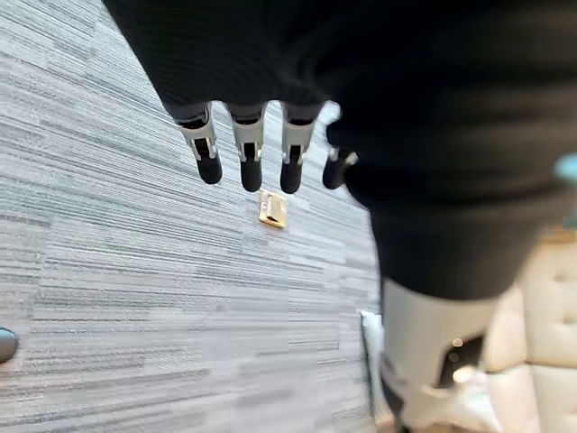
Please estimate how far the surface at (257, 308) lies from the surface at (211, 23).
It comes to 78.7 cm.
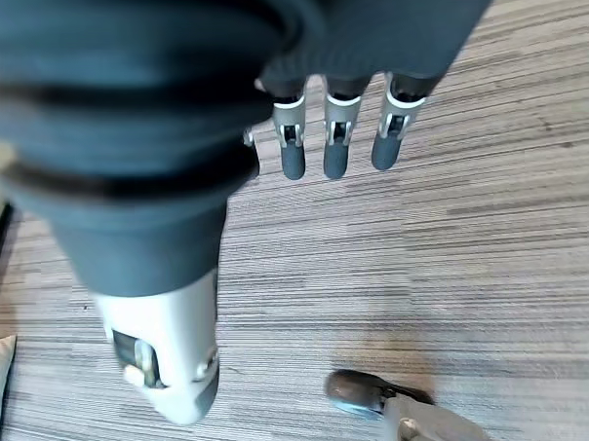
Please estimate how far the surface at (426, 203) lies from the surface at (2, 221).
It comes to 137.4 cm.
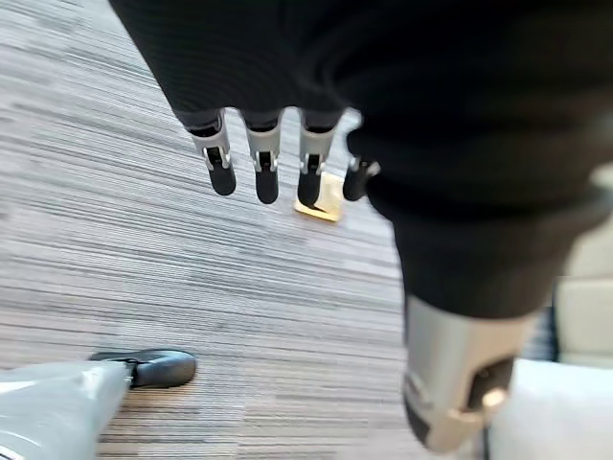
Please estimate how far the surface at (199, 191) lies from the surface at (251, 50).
It comes to 57.3 cm.
